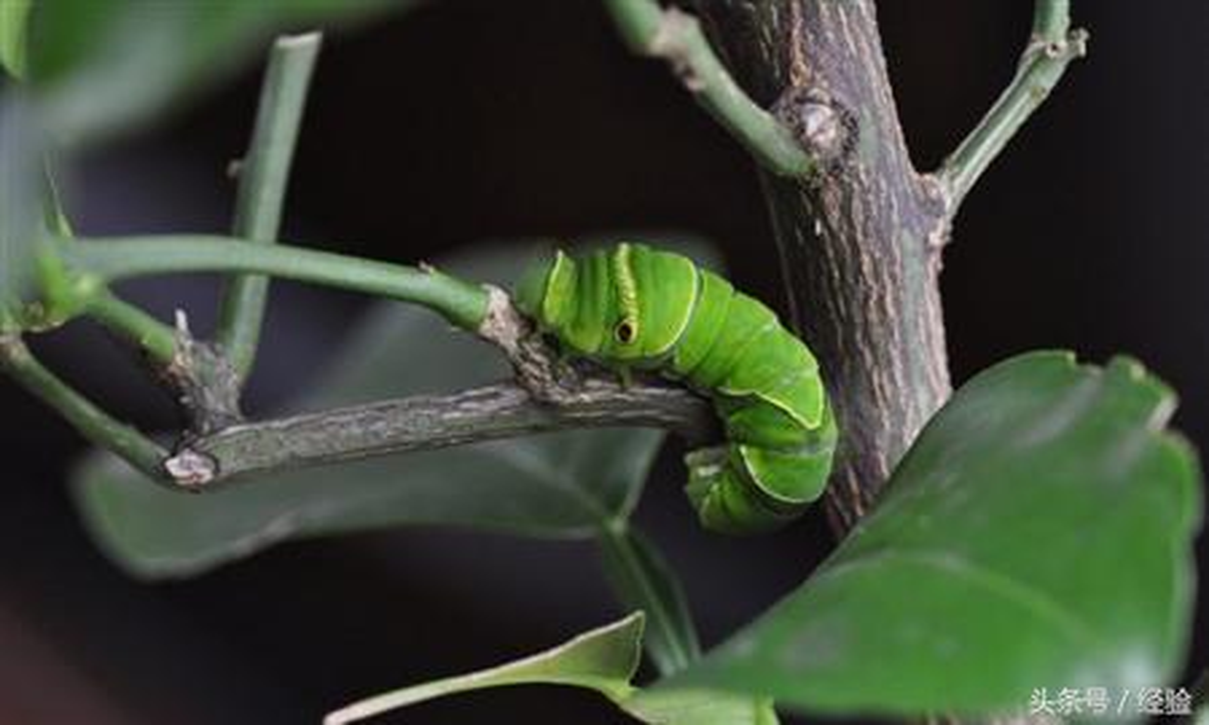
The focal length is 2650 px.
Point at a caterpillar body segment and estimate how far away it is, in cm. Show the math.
Location: (705, 361)
Edges: (557, 253), (823, 487)
Apparent size = sqrt((823 - 557)^2 + (487 - 253)^2) = 354 px
Actual size ≈ 3.3 cm
Distance = focal length * actual size / apparent size = 2650 * 3.3 / 354 = 24.7 cm
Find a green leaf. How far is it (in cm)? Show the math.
Location: (382, 484)
Edges: (87, 522), (662, 436)
Apparent size = sqrt((662 - 87)^2 + (522 - 436)^2) = 581 px
Actual size ≈ 7.2 cm
Distance = focal length * actual size / apparent size = 2650 * 7.2 / 581 = 32.8 cm
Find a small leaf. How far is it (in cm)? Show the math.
Location: (651, 594)
Edges: (613, 524), (686, 664)
Apparent size = sqrt((686 - 613)^2 + (664 - 524)^2) = 158 px
Actual size ≈ 1.8 cm
Distance = focal length * actual size / apparent size = 2650 * 1.8 / 158 = 30.2 cm
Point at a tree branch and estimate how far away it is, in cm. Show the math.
Location: (431, 425)
Edges: (167, 463), (699, 398)
Apparent size = sqrt((699 - 167)^2 + (463 - 398)^2) = 536 px
Actual size ≈ 4.8 cm
Distance = focal length * actual size / apparent size = 2650 * 4.8 / 536 = 23.7 cm
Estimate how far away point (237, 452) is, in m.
0.237
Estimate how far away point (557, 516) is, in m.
0.320
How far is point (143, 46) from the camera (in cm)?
16.1
